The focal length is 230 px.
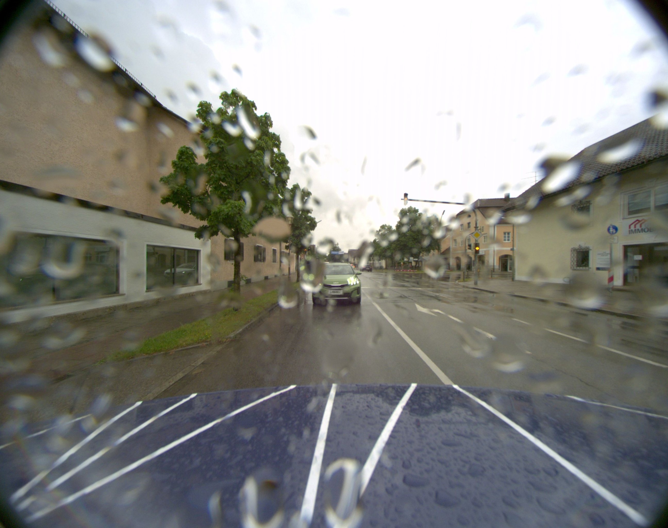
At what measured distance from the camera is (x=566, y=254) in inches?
604

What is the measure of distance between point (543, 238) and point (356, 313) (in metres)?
17.8

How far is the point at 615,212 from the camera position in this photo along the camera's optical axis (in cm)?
1257

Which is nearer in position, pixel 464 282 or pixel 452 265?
pixel 464 282

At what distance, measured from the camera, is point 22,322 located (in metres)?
4.81

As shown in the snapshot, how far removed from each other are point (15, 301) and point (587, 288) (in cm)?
2392

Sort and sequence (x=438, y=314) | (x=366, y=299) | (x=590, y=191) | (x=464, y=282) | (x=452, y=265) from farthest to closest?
(x=452, y=265)
(x=464, y=282)
(x=590, y=191)
(x=366, y=299)
(x=438, y=314)

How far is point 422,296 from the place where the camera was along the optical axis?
11.4 meters

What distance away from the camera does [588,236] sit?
1399cm

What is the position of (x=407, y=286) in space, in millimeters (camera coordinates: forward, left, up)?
(16274, -5005, -1340)

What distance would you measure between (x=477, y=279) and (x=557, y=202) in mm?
8667

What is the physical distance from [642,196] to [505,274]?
2568 centimetres

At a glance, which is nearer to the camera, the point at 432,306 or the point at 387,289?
the point at 432,306

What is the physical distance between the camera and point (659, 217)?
10811 millimetres

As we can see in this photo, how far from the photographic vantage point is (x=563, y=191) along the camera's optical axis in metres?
14.7

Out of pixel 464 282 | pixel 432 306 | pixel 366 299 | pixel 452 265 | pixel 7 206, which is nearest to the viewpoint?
pixel 7 206

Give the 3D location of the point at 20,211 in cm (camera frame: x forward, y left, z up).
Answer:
(475, 637, 111)

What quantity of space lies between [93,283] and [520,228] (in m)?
26.9

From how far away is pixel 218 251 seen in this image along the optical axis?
39.6 ft

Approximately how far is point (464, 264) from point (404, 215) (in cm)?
1507

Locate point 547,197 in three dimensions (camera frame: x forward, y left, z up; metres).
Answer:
(15.84, -14.30, 4.68)

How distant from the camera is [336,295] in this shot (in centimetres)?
796

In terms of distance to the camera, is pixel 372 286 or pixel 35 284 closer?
pixel 35 284
